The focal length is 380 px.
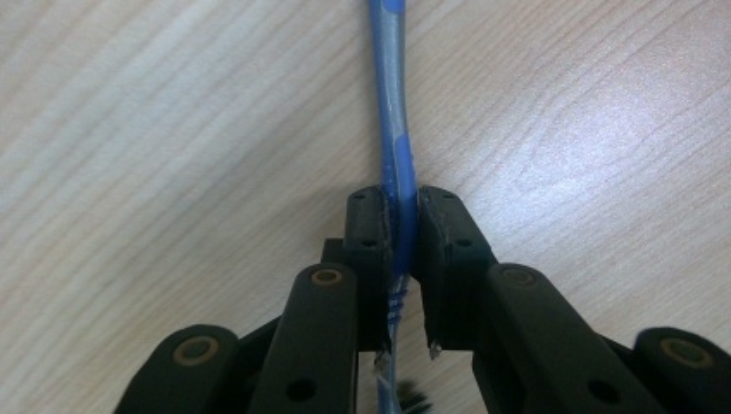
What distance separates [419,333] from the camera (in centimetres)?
11.4

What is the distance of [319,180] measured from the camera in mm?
111

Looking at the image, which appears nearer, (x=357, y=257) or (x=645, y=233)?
(x=357, y=257)

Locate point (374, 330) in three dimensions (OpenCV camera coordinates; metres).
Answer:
(0.002, 0.025, 0.076)

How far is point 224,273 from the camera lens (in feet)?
0.381

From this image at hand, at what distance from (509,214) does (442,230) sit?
4.2cm

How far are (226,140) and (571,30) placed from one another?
102 millimetres

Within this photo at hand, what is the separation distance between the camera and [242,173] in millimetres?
111

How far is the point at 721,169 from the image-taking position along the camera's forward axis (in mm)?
106

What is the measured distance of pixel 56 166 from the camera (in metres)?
0.113

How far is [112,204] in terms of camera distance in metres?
0.114

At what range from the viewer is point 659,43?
0.335 ft

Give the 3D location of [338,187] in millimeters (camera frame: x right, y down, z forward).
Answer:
(-8, -6, 111)

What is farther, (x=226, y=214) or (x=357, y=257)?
(x=226, y=214)

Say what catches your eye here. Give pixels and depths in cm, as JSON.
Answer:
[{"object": "wooden table", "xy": [156, 130], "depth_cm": 11.1}]

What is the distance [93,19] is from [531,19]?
0.407 ft

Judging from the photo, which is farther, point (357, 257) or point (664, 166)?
point (664, 166)

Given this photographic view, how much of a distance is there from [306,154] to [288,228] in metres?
0.023
